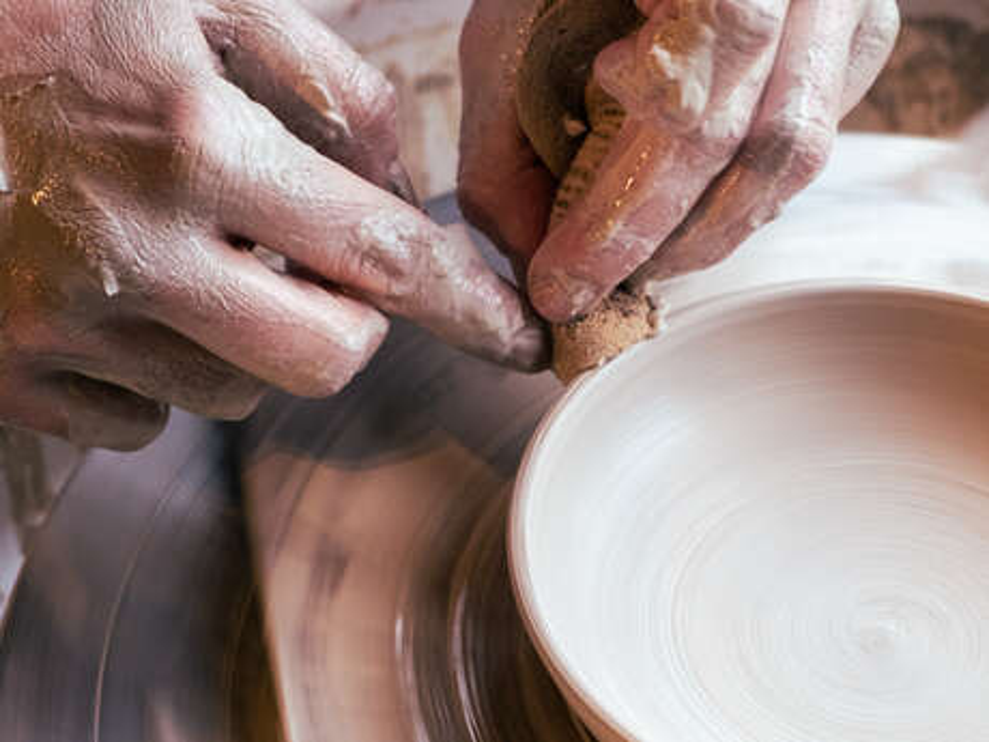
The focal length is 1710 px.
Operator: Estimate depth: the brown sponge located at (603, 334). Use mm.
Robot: About 387 mm.
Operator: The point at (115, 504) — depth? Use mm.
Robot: About 420 mm.
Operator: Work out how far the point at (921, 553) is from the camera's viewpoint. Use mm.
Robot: About 390 mm.
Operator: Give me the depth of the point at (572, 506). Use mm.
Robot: About 387 mm.
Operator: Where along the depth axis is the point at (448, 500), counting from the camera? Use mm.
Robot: About 409 mm.
